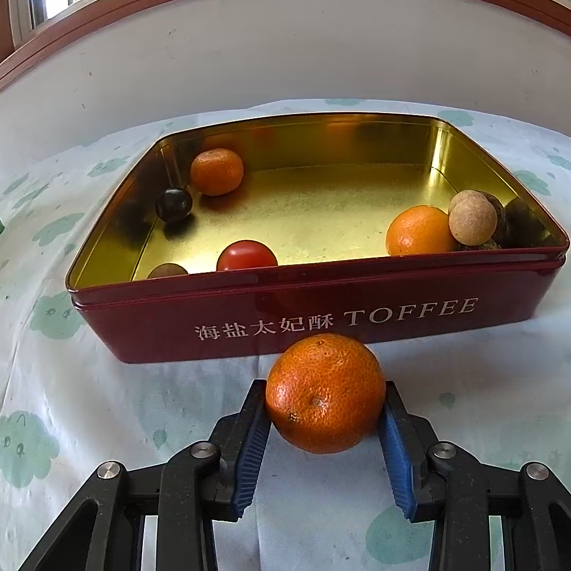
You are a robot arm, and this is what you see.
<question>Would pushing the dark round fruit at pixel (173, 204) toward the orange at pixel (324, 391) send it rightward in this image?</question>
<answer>yes</answer>
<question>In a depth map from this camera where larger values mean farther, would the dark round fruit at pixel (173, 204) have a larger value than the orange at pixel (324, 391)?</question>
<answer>yes</answer>
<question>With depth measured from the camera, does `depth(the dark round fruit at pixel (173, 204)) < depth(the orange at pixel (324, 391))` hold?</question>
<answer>no</answer>
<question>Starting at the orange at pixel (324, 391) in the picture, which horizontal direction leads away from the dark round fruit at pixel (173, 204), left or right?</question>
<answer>right</answer>
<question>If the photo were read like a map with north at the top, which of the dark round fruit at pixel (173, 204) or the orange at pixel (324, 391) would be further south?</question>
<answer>the orange</answer>
